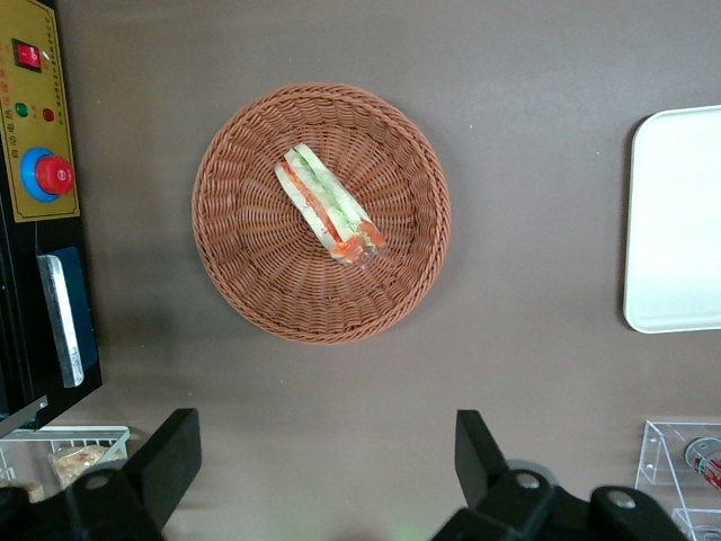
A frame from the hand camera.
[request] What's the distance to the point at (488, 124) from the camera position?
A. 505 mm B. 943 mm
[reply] A
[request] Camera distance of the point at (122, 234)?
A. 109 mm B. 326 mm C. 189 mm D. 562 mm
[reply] D
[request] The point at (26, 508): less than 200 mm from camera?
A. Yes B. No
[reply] A
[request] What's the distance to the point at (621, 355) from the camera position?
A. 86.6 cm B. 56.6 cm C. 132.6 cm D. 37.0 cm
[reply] B
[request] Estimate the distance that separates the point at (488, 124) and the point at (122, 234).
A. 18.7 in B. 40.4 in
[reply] A
